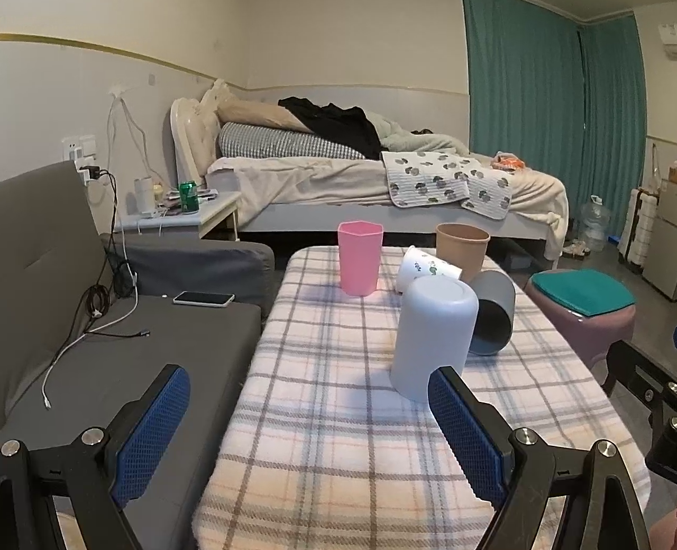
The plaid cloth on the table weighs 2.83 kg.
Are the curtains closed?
Yes, they are.

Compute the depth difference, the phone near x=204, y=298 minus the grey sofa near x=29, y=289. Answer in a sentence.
In this image, the phone near x=204, y=298 is behind the grey sofa near x=29, y=289 by roughly 34.5 centimetres.

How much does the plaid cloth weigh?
The plaid cloth weighs 2.83 kg.

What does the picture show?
A room with several cups on a plaid-covered table, a sofa on the left and an unmade bed at the back, seen between gripper fingers.

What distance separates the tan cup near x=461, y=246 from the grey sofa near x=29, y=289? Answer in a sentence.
The grey sofa near x=29, y=289 lies at a distance from the tan cup near x=461, y=246 of about 87.8 centimetres.

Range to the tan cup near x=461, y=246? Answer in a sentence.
In this image, the depth of the tan cup near x=461, y=246 is roughly 44.9 centimetres.

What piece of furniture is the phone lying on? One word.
Sofa

